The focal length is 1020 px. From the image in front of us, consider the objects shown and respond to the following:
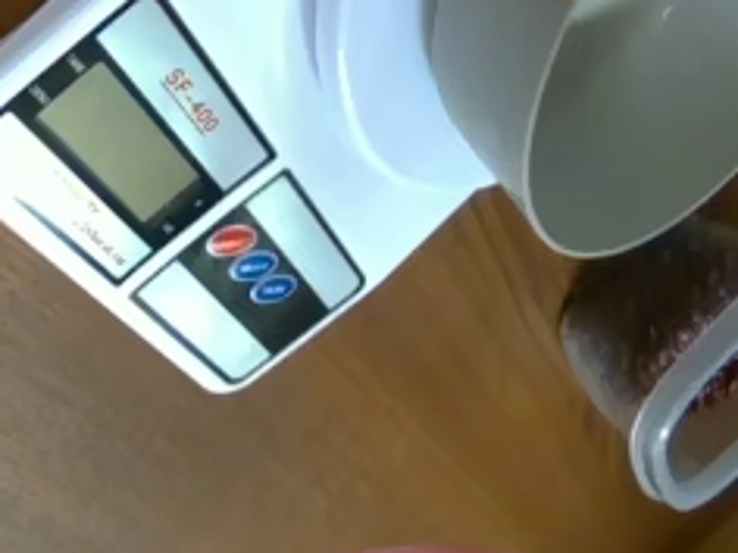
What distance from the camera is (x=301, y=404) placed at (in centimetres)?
39.6

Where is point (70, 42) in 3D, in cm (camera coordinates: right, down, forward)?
(-6.5, -5.1, 21.8)

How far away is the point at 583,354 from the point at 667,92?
0.646 ft

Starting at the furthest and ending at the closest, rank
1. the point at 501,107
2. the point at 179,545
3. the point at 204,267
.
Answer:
the point at 179,545
the point at 204,267
the point at 501,107

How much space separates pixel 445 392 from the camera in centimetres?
46.3

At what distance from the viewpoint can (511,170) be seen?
0.778ft

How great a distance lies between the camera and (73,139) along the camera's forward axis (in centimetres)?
23.5

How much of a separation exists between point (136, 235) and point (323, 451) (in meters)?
0.185

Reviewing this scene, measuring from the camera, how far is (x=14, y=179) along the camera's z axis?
232 millimetres

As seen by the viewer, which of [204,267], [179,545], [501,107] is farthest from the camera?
[179,545]

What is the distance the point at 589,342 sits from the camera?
1.564 ft

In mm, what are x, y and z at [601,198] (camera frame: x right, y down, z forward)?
(62, -21, 294)

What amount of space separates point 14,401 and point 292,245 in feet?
0.315

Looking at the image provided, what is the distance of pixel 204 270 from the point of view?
0.291 meters

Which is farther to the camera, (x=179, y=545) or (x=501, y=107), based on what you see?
(x=179, y=545)

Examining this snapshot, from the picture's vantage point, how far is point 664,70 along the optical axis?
31.0cm

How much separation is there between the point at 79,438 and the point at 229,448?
7.3 centimetres

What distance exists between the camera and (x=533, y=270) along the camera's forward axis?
0.450 metres

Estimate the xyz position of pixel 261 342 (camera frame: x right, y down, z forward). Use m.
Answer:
(-0.036, 0.021, 0.325)

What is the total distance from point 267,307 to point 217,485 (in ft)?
0.347
